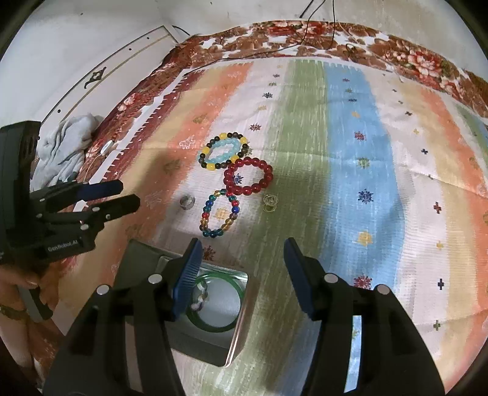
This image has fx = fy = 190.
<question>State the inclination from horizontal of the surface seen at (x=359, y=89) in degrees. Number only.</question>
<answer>0</answer>
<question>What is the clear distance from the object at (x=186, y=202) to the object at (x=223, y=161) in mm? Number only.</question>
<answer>55</answer>
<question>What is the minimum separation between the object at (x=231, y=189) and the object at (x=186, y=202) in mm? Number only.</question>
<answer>51</answer>
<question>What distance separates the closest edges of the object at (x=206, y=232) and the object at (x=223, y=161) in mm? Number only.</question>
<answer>43</answer>
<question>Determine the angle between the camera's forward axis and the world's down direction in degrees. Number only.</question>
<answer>32</answer>
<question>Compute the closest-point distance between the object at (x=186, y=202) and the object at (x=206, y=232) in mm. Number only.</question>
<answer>22</answer>
